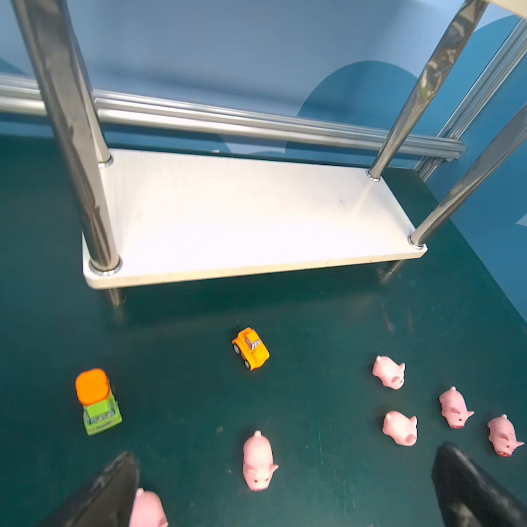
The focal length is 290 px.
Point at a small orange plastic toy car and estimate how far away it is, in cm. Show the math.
Position in the image: (250, 346)
Edge pixels: (239, 332), (261, 365)
Size in pixels = sqrt((261 - 239)^2 + (365 - 332)^2) = 40 px
Physical size: about 4.6 cm
Depth = focal length * physical size / size in pixels = 290 * 4.6 / 40 = 33.4 cm
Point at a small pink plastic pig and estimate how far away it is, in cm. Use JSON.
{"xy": [258, 463], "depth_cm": 29.4}
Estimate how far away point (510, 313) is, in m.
0.594
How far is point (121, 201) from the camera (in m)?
0.349
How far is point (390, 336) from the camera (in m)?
0.463
